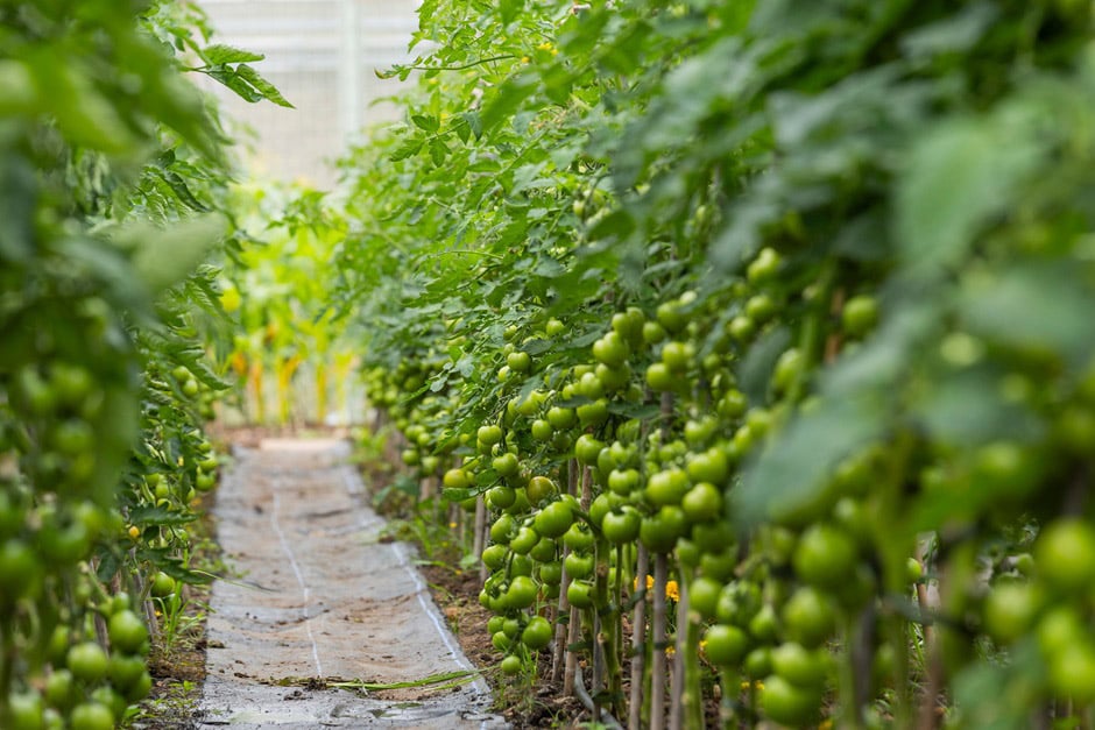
As the crow flies, the green tomato at (825, 557) to the green leaf at (961, 184) is 1.2 ft.
Of the point at (98, 47) and the green leaf at (961, 184), the one sitting further away is the point at (98, 47).
The green tomato at (825, 557) is at a depth of 4.7 ft.
The distance from the camera to the point at (1059, 415) is 4.1 ft.
